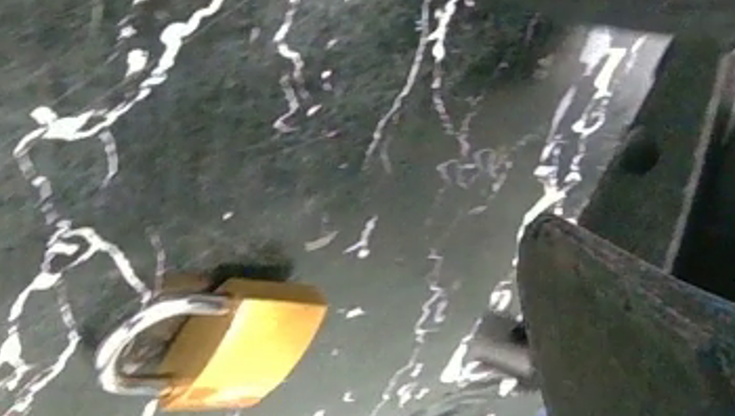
1. For this image, is point x=164, y=290 less than 100 mm away from the camera? Answer yes or no.
no
2. At what distance from the camera does point x=307, y=257 appear? Reply in plain English.
Around 228 mm.
3. Could you check which is nearer to the camera, point x=61, y=32 or point x=484, y=284? Reply in plain English.
Looks like point x=61, y=32.
4. How much is the distance from point x=61, y=32 to point x=307, y=257? Reply in plain English.
Close to 107 mm.
5. Depth of point x=633, y=276 from the viewer? Reply in plain English.
The camera is 117 mm from point x=633, y=276.
6. Measure point x=1, y=70 to point x=484, y=284, straight line. Reply in plain English.
210 mm or so.
7. What depth would a depth sensor at the camera report for point x=1, y=70? Reply in plain English.
Its depth is about 131 mm.
8. is point x=114, y=1 closer than 210 mm to the camera
Answer yes or no.
yes
